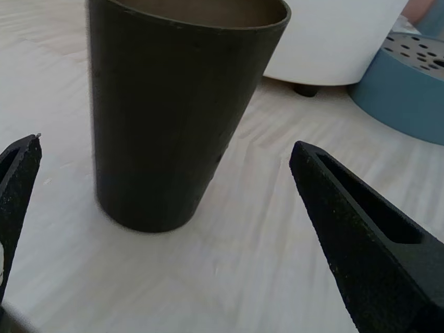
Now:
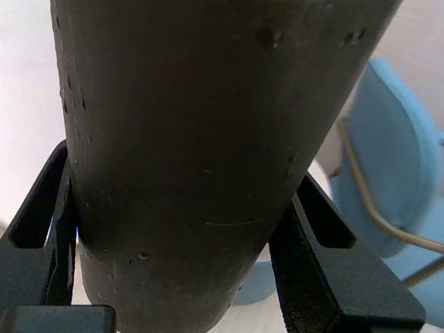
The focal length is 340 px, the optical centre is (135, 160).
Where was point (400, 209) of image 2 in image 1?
out of view
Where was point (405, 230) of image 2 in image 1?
out of view
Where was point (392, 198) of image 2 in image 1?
out of view
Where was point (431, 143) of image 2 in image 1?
out of view
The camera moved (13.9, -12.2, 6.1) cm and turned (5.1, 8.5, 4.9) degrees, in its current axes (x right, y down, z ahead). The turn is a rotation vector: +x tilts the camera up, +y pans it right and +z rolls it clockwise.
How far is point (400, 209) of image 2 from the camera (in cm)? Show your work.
Same point in image 1: out of view, so can't triangulate
Estimated depth ≈ 64.3 cm
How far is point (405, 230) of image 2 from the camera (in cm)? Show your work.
Same point in image 1: out of view, so can't triangulate
Estimated depth ≈ 64.9 cm
